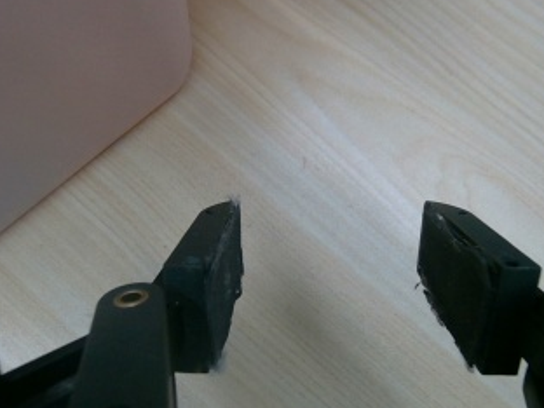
Operator: In this picture, how far from the camera is pixel [530, 326]? No need to be exact.
Robot: About 7 cm
Operator: Determine whether pixel [421, 379] is located at a distance greater than 20 cm from the camera.
Robot: No
Operator: Okay, how far behind pixel [476, 278] does pixel [302, 157] sit? No need to be exact.
Robot: About 9 cm
Operator: How far into the scene is pixel [246, 145], counting from the camera? No need to be exact.
Robot: About 16 cm
